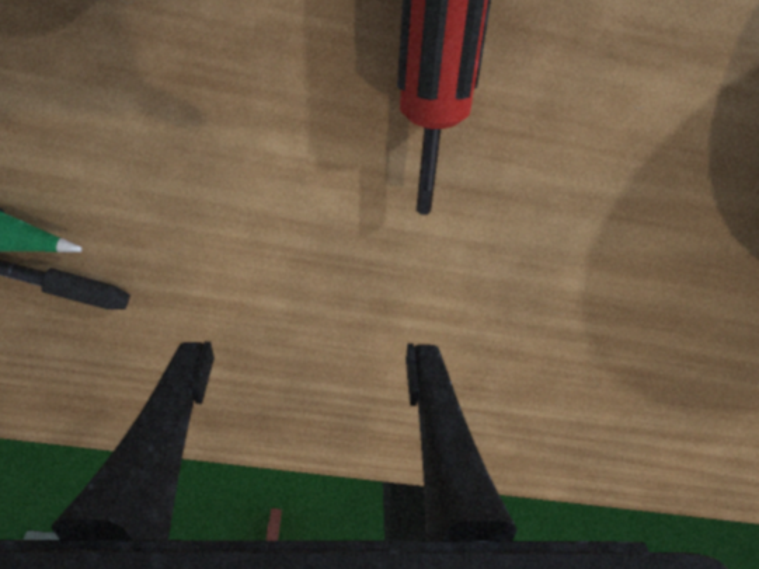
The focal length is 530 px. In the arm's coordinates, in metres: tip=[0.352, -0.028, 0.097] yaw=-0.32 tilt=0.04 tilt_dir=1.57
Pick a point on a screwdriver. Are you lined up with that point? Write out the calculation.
Screwdriver: at (442, 45)
Where the gripper would land: (326, 199)
Gap right in the picture: about 0.034 m
Gap up in the picture: about 0.062 m
Picture right, in the arm's axes = (cos(yaw), sin(yaw)) = (cos(-0.32), sin(-0.32)) = (0.949, -0.315)
Picture up, in the arm's axes = (-sin(yaw), cos(yaw)) = (0.315, 0.949)
Move = gap right * picture right + gap up * picture up = 0.034 * (0.949, -0.315) + 0.062 * (0.315, 0.949) = (0.052, 0.048) m
New position = tip + move = (0.352, -0.028) + (0.052, 0.048) = (0.404, 0.020) m
Length of the move = sqrt(0.052^2 + 0.048^2) = 0.071 m
Lined up (within 0.02 m)? 0.071 >= 0.02, so no
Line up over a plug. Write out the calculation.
Plug: at (54, 282)
Where the gripper would land: (326, 199)
Gap right in the picture: about -0.109 m
Gap up in the picture: about -0.034 m
Picture right, in the arm's axes = (cos(yaw), sin(yaw)) = (cos(-0.32), sin(-0.32)) = (0.949, -0.315)
Picture up, in the arm's axes = (-sin(yaw), cos(yaw)) = (0.315, 0.949)
Move = gap right * picture right + gap up * picture up = -0.109 * (0.949, -0.315) + (-0.034) * (0.315, 0.949) = (-0.114, 0.002) m
New position = tip + move = (0.352, -0.028) + (-0.114, 0.002) = (0.238, -0.026) m
Length of the move = sqrt((-0.114)^2 + 0.002^2) = 0.114 m
Lined up before moving (within 0.02 m)? 0.114 >= 0.02, so no
